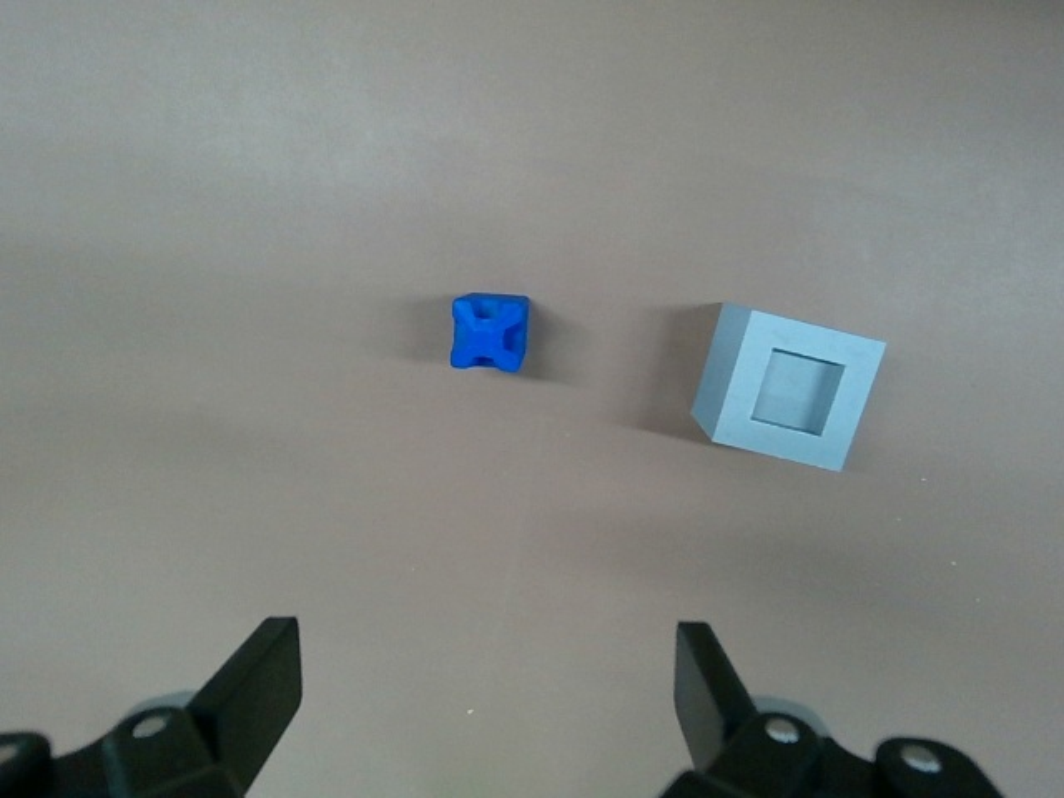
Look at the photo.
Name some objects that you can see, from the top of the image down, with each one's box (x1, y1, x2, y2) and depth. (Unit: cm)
- small blue cube: [451, 293, 530, 372]; 40.4 cm
- light blue box: [692, 304, 886, 470]; 43.1 cm

